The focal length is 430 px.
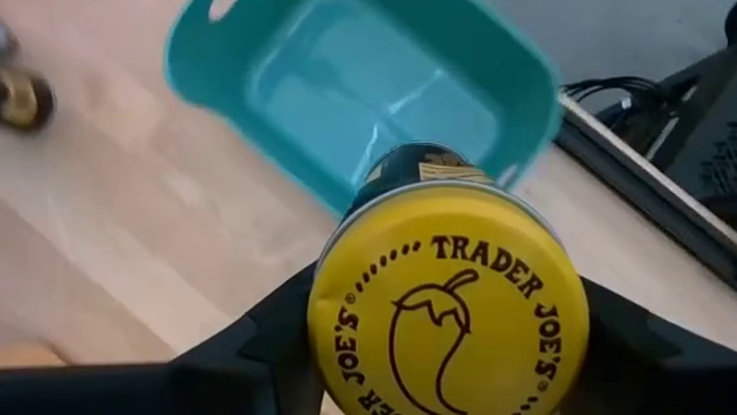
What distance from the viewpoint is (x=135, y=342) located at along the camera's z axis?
13.19 inches

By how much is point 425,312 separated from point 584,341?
0.03m

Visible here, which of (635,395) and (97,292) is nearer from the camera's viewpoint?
(635,395)

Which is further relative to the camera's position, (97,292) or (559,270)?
(97,292)

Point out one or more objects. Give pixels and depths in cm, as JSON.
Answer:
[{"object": "teal bin", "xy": [365, 74], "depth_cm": 30.7}]

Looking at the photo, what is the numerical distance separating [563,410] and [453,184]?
0.167 feet

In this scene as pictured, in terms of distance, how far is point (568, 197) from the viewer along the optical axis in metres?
0.29

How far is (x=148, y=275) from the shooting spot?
0.33 meters

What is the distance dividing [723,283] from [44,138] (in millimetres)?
512

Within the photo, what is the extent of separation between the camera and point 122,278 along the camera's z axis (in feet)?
1.10

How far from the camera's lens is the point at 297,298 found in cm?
8.2

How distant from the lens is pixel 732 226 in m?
0.28

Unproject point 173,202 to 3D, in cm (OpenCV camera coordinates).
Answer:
(-14.6, -0.4, 32.9)

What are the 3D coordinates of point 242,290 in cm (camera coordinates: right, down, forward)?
(-9.3, 6.1, 32.4)

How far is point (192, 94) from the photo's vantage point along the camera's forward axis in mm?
254

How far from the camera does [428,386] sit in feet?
0.24

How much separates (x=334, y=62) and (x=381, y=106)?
0.05 meters

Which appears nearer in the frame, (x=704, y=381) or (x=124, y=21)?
(x=704, y=381)
